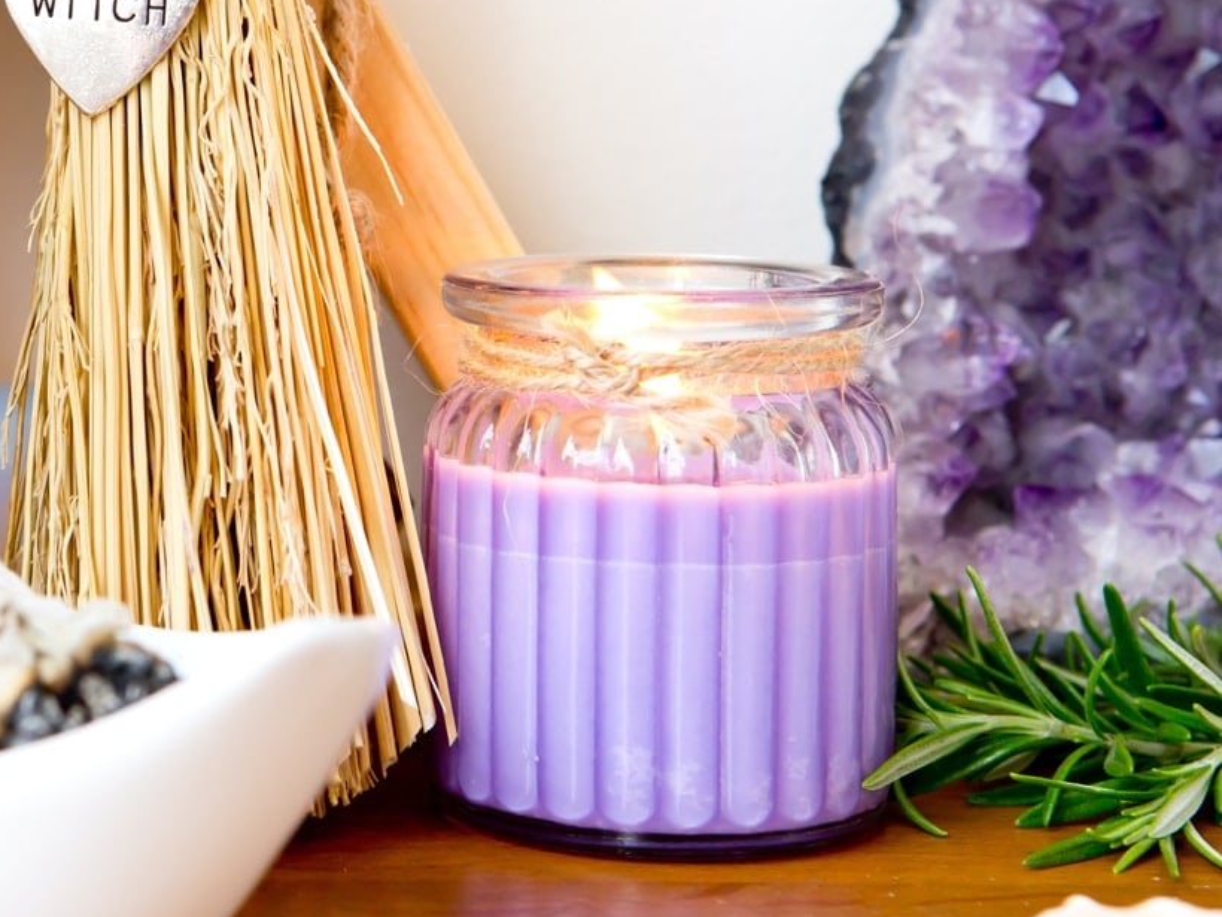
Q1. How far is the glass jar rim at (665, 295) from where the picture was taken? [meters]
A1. 0.373 m.

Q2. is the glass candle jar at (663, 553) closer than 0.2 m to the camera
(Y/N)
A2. N.

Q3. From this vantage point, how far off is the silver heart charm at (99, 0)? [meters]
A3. 0.367 m.

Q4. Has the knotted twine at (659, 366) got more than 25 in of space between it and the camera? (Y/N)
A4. N.

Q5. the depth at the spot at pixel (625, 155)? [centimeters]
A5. 47.6 cm.

